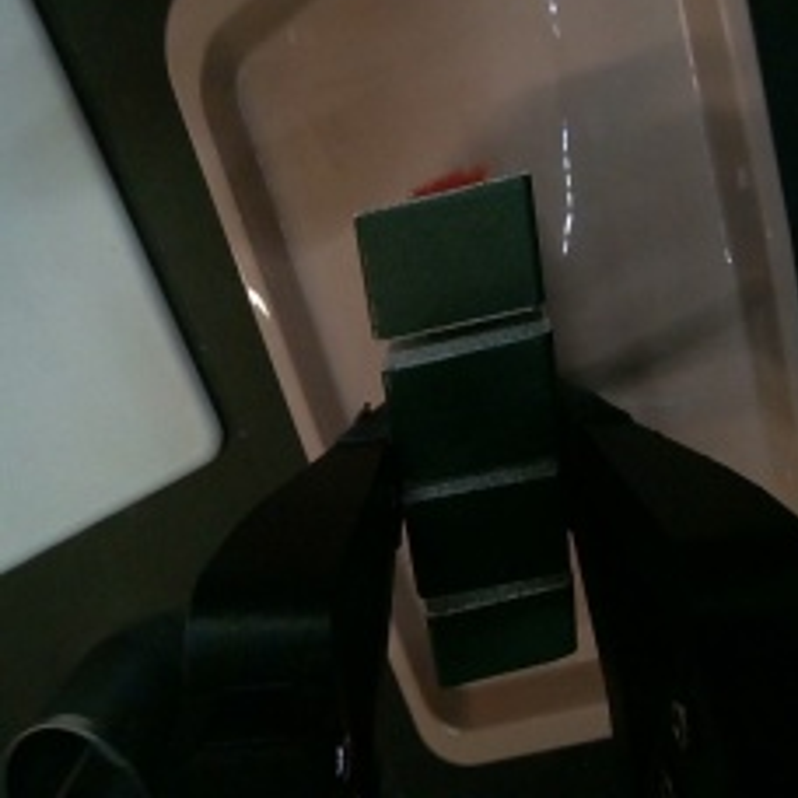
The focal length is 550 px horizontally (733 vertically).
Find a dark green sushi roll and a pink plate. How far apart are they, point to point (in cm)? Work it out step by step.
Dark green sushi roll: pixel (456, 316), depth: about 11.3 cm
Pink plate: pixel (666, 218), depth: about 16.7 cm
Difference across the image: about 6.9 cm
Depth difference = 16.7 - 11.3 = 5.4 cm
Total distance = sqrt(difference across the image^2 + depth difference^2) = sqrt(6.9^2 + 5.4^2) = 8.8 cm
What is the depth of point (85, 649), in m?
0.22
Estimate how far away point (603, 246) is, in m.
0.17
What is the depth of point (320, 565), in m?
0.08
